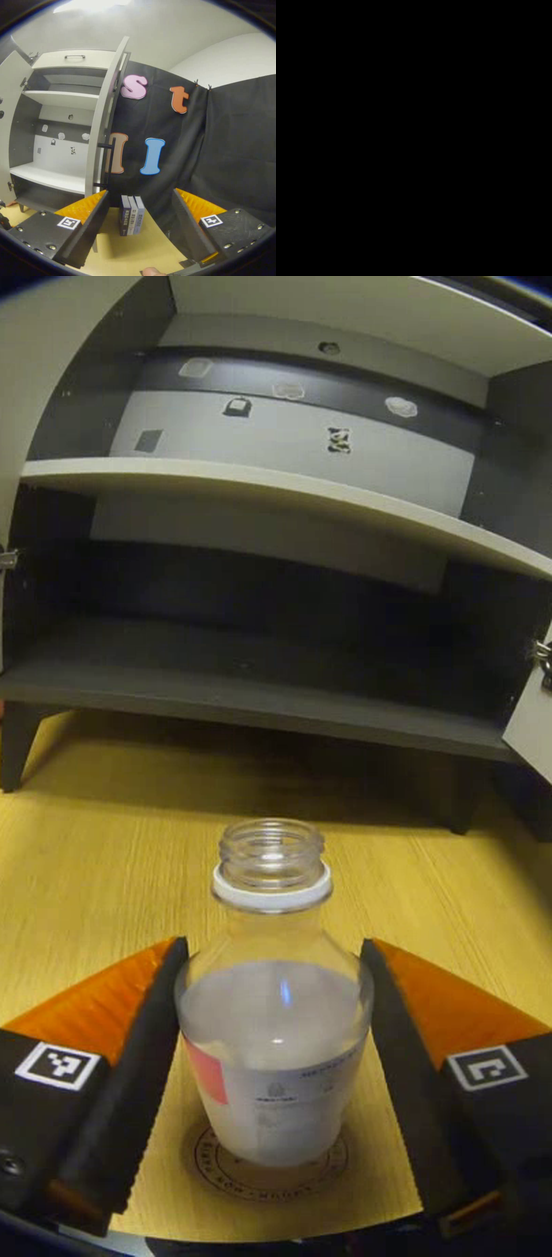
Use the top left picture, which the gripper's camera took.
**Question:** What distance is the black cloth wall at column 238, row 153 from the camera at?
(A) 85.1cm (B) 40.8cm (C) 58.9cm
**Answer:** (C) 58.9cm

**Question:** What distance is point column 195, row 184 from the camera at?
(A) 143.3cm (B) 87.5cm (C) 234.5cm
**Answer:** (B) 87.5cm

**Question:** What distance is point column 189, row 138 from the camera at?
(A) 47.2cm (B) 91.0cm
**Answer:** (B) 91.0cm

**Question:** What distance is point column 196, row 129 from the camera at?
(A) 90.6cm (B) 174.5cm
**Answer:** (A) 90.6cm

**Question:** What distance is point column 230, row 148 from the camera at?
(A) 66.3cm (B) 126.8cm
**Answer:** (A) 66.3cm

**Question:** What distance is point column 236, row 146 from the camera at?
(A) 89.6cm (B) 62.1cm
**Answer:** (B) 62.1cm

